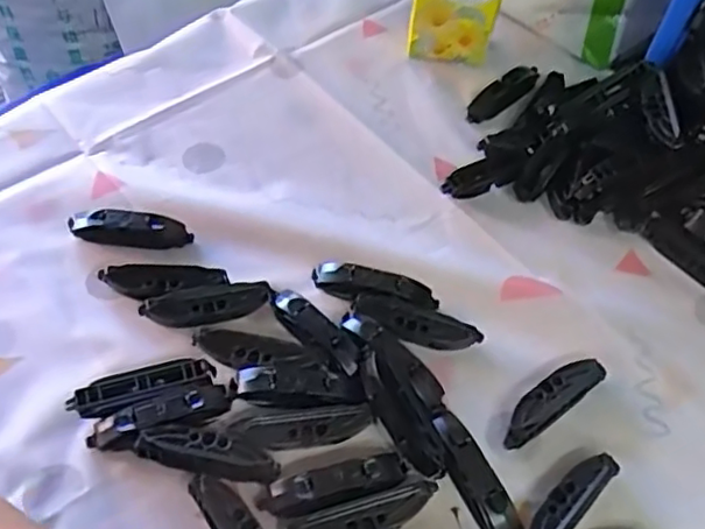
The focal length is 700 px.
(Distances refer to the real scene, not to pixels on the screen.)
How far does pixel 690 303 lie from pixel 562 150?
5.28 inches

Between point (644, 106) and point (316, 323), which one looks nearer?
point (316, 323)

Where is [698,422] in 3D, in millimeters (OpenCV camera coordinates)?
(206, 94, 427)

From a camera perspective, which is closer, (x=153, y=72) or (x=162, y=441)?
(x=162, y=441)

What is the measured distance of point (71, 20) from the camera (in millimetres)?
981

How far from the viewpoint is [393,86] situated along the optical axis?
1.900 ft

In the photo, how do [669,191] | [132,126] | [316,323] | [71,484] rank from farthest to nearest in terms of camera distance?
[132,126]
[669,191]
[316,323]
[71,484]

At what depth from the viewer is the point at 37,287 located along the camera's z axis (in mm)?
451

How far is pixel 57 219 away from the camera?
1.579ft

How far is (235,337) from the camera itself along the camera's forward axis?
0.424 metres

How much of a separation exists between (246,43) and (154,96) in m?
0.096

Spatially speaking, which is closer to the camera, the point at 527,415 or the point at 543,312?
the point at 527,415

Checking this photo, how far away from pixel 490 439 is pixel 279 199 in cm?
21.6

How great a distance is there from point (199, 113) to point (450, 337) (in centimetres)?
26.9

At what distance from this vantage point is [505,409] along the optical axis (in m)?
0.424

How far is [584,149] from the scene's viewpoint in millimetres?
498

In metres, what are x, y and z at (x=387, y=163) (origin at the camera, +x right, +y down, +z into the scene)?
(0.026, -0.076, 0.530)

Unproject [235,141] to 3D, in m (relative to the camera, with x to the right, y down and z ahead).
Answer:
(-0.089, -0.094, 0.535)

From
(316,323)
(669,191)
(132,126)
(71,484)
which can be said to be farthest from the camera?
(132,126)

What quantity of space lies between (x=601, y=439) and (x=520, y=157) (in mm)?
214

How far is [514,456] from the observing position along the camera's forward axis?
40.8 centimetres

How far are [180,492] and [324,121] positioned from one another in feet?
1.000

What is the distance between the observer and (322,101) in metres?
0.568
